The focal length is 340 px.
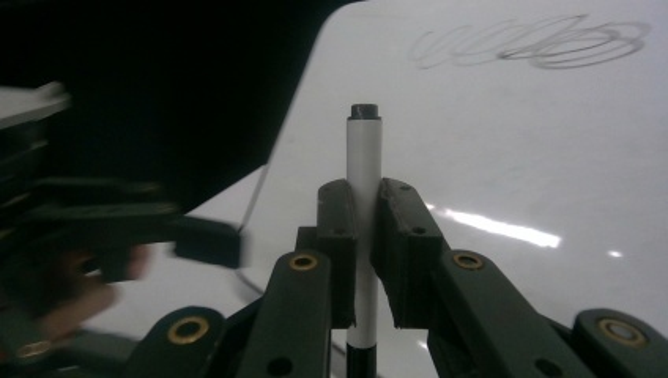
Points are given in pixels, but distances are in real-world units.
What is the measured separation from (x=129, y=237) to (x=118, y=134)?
386 mm

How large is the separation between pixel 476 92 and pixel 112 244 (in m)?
0.236

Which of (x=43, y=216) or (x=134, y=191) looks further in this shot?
(x=134, y=191)

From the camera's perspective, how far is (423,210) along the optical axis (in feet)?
0.281

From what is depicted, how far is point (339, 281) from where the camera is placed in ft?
0.252

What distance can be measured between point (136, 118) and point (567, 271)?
52.3cm

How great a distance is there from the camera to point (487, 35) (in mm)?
241

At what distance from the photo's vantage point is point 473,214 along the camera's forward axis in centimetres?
21.0

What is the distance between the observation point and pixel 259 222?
0.331 metres

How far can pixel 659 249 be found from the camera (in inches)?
6.09

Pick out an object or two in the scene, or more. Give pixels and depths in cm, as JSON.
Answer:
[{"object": "marker", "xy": [364, 196], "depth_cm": 9.6}]

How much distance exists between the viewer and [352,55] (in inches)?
12.61

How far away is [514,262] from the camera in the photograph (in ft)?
0.620

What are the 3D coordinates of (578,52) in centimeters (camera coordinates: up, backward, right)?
(8.0, -20.1, 14.5)

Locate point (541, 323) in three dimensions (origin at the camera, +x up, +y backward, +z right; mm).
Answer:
(-22, -54, 33)

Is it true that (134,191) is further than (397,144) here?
No

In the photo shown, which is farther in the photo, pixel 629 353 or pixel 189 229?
pixel 189 229

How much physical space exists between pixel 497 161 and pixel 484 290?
169mm
